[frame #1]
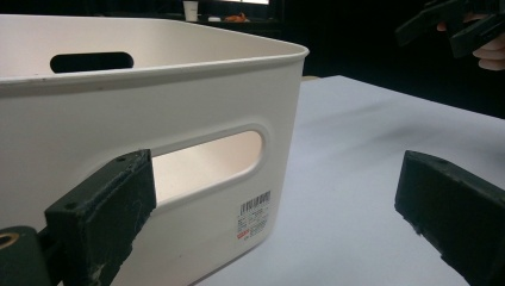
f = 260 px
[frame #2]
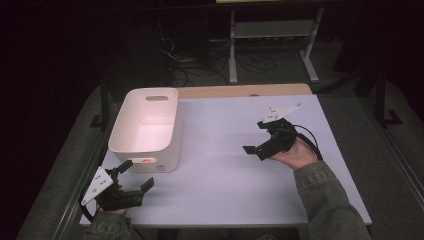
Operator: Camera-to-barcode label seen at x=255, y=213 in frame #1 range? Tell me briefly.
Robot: Depth: 179 mm.
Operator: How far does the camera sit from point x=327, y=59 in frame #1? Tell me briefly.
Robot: About 1268 mm from the camera.
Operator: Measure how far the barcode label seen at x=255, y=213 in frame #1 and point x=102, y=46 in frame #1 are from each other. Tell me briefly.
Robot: It's about 262 mm.
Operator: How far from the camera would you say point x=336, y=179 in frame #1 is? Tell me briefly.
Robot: I'd say 297 mm.
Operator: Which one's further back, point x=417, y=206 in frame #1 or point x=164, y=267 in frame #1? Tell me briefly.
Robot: Point x=164, y=267 in frame #1, I'd say.
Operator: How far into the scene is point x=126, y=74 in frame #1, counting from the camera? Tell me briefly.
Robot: It's about 89 mm away.
